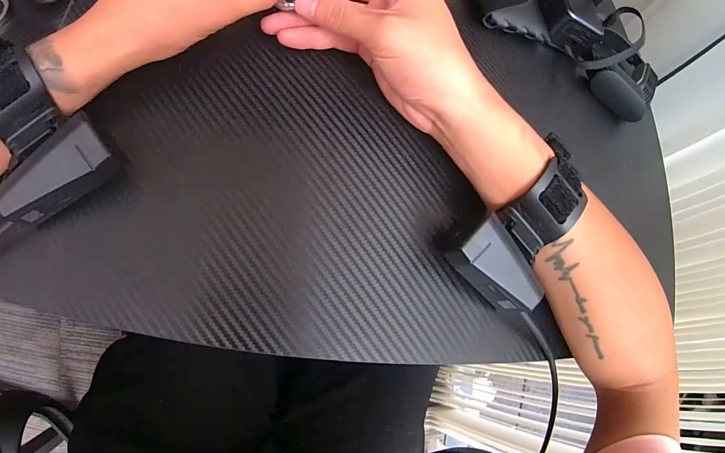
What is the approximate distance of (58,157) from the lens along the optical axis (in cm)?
15.3

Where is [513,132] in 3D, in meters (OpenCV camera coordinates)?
(0.087, -0.050, 0.213)

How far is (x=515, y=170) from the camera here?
221 mm

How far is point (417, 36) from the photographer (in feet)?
0.650

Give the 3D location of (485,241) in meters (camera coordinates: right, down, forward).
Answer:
(0.068, 0.009, 0.217)

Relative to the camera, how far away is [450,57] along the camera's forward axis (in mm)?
203

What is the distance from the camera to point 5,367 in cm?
67.6

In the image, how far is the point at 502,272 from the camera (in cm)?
22.2

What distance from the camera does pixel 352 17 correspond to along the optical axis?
20.3 cm

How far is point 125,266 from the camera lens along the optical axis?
0.212m

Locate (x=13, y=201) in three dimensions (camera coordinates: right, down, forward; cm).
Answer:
(-17.0, -1.0, 14.6)

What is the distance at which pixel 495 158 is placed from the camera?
0.220 meters
